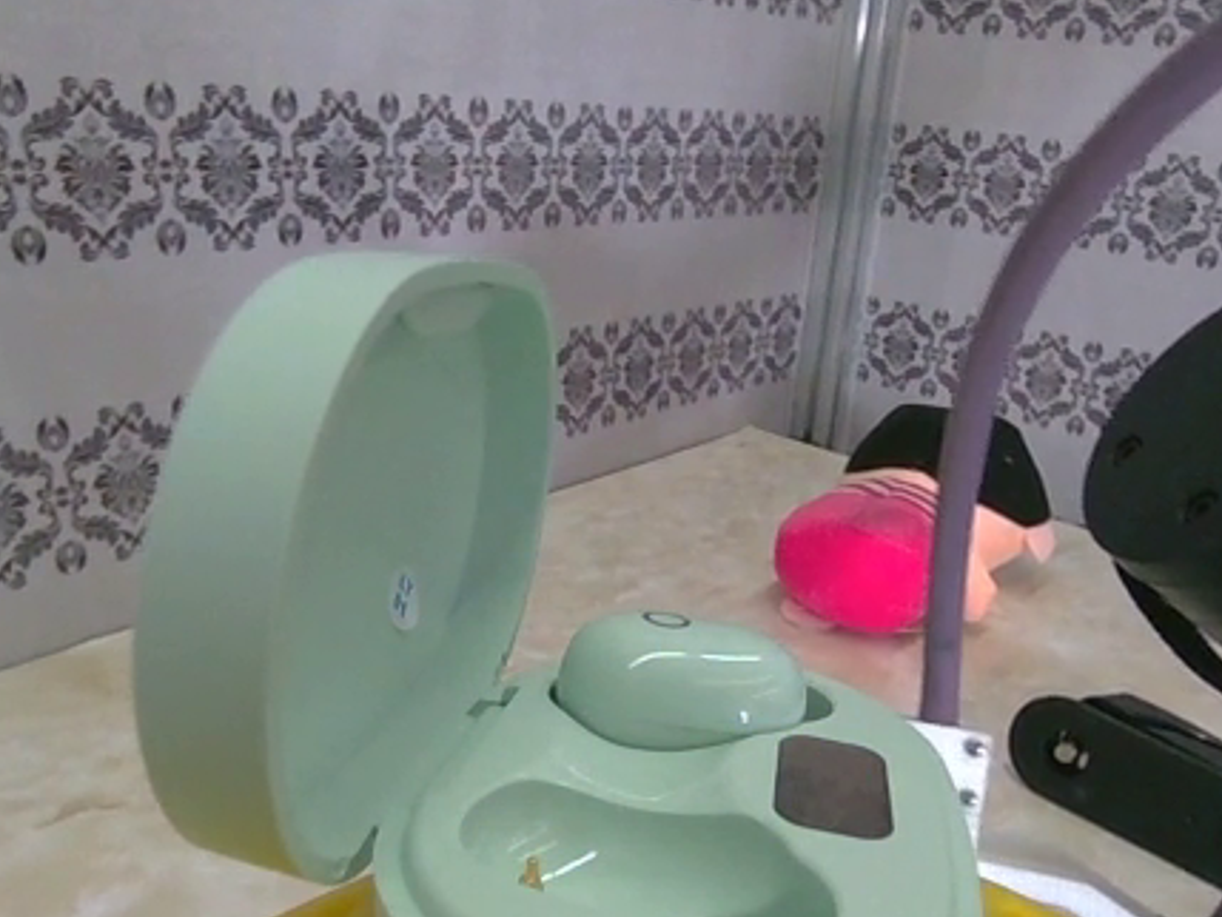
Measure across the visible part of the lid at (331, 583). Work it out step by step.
True size ≈ 3.9 cm
Opposite edges: (266, 867), (408, 254)
Apparent size = √((408 − 266)² + (867 − 254)²) = 629 px
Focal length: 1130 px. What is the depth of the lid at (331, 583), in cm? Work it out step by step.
Distance from the camera = focal length × true size / apparent size = 1130 × 3.9 / 629 = 7.0 cm
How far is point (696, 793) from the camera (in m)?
0.082
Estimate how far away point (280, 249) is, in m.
0.526
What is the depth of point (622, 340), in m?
0.743
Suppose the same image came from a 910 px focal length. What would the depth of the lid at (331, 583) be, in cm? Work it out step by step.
Distance from the camera = focal length × true size / apparent size = 910 × 3.9 / 629 = 5.6 cm
